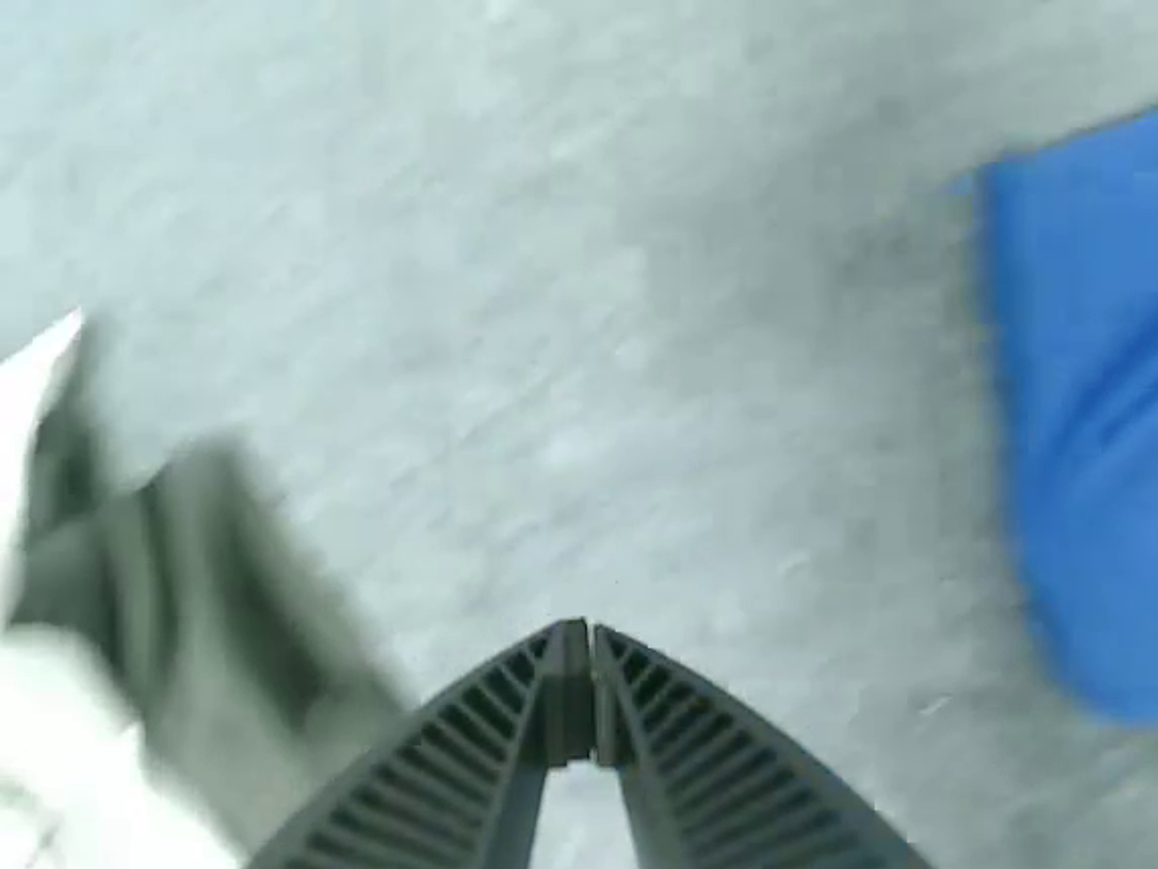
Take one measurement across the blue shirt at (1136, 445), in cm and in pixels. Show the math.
True span ≈ 15.8 cm
Opposite edges: (1136, 120), (1136, 722)
Span in the image = 722 − 120 = 602 px
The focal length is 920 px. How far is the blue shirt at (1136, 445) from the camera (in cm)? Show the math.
Distance = focal length × true span ÷ span in the image = 920 × 15.8 ÷ 602 = 24.1 cm
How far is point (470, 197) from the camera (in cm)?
24.0
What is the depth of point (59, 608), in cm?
25.8
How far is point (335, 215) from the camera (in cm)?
24.6
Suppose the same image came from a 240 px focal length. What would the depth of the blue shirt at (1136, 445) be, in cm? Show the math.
Distance = focal length × true span ÷ span in the image = 240 × 15.8 ÷ 602 = 6.3 cm
